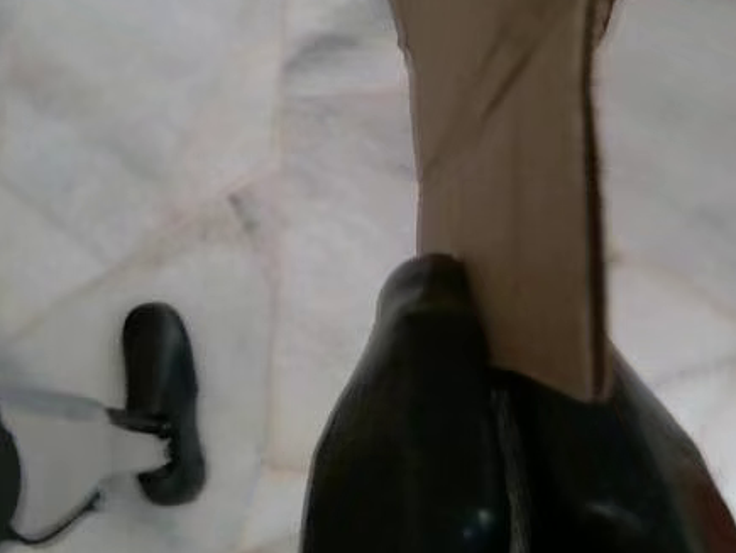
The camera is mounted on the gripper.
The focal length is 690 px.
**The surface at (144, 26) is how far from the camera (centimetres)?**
Depth: 77.6 centimetres.

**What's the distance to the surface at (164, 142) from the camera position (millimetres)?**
742 millimetres from the camera.

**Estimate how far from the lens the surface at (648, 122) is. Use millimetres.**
Around 695 millimetres.

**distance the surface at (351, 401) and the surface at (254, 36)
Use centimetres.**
The distance is about 74.7 centimetres.

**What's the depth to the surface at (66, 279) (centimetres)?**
Somewhere near 73.5 centimetres.

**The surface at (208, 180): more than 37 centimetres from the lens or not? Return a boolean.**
True

